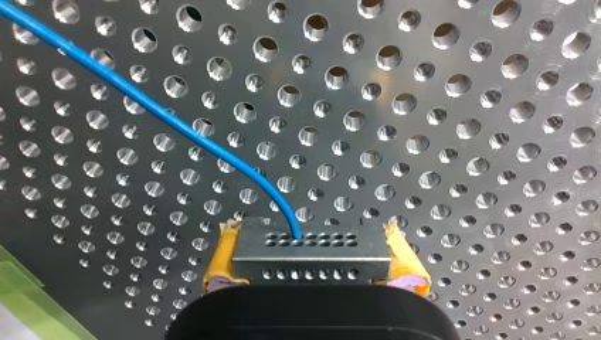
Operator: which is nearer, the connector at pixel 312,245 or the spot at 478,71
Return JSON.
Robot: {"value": "connector at pixel 312,245"}
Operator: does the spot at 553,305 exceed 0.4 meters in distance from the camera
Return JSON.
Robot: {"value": false}
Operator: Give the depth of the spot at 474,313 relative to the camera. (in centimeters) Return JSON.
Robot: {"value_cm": 24.6}
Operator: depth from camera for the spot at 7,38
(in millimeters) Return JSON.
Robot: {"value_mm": 161}
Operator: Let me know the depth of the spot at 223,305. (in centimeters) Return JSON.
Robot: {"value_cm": 8.2}
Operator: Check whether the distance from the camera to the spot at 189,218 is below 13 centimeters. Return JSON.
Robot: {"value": false}
